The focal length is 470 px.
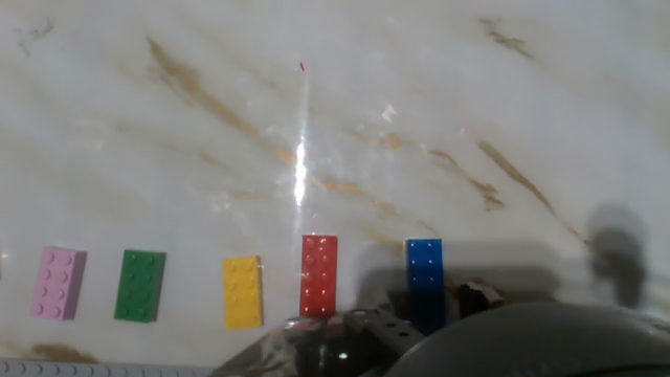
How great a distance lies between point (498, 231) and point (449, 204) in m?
0.03

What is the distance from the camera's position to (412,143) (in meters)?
0.23

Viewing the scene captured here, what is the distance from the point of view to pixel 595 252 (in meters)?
0.23

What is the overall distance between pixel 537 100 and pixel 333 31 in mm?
107

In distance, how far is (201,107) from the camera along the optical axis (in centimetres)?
23.5

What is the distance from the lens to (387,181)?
233 millimetres

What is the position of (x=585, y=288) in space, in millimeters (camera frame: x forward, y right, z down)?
(229, 117, 46)

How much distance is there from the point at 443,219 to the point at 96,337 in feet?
0.57

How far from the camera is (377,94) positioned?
236 mm

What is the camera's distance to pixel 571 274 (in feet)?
0.75

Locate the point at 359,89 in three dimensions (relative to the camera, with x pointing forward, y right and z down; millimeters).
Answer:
(236, 9, -51)

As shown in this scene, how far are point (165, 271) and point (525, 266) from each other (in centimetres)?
17.3

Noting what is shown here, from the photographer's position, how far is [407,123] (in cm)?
23.5

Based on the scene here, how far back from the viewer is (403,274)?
22.9 centimetres

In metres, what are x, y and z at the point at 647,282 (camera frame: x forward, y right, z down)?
(0.229, 0.147, 0.044)

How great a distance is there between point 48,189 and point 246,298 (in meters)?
0.11

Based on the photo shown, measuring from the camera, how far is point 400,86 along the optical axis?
0.775 ft

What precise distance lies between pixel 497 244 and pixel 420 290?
0.04 meters
